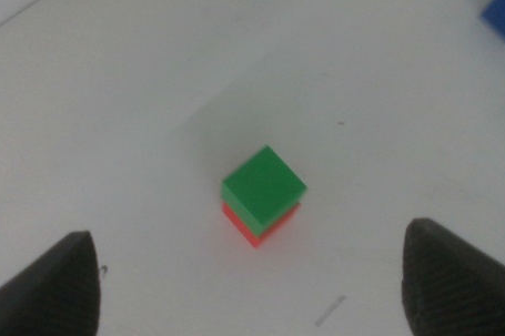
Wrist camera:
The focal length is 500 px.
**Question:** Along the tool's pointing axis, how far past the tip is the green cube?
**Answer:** 240 millimeters

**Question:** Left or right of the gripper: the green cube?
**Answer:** right

